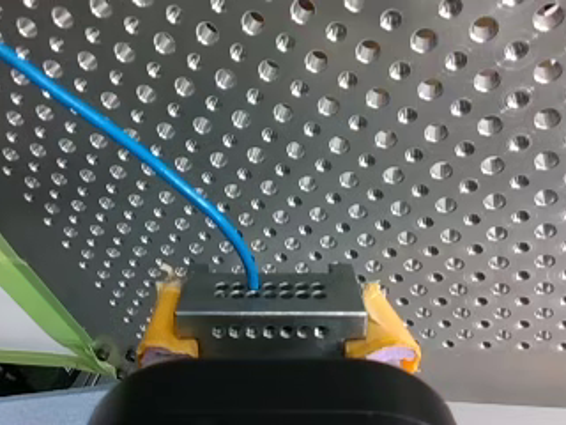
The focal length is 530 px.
(1) Which of pixel x=299, y=68 or pixel x=519, y=314 is the shorter distance from the camera?
Solution: Pixel x=299, y=68
(2) Work out how far pixel x=22, y=27 is from the camera's viewpoint. I need it in centimeters.
Solution: 23.0 cm
(3) Checking: how far is pixel x=342, y=257 from my camera right now in centimeters?
Solution: 28.7 cm
